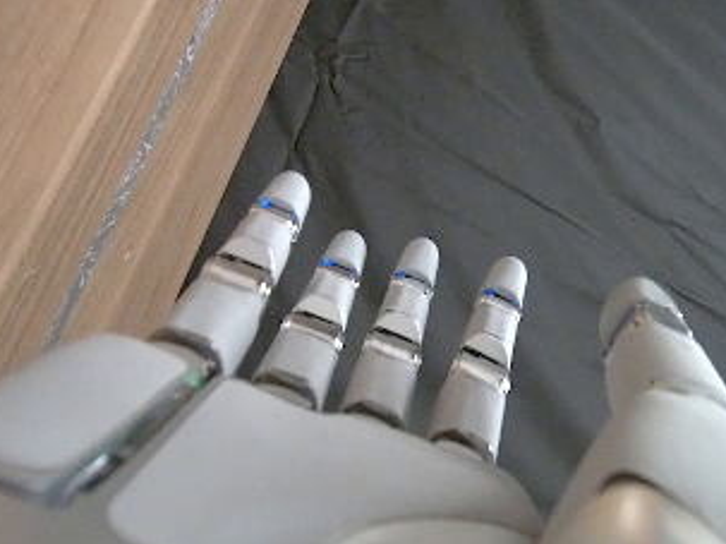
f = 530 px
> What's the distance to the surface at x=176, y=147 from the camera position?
43.8 cm
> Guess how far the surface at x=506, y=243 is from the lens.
72.2 cm
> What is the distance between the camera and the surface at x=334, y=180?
68.2 cm
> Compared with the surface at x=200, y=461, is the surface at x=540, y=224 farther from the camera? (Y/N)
Y
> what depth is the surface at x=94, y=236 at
35.4 cm
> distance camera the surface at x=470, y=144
73.2 cm
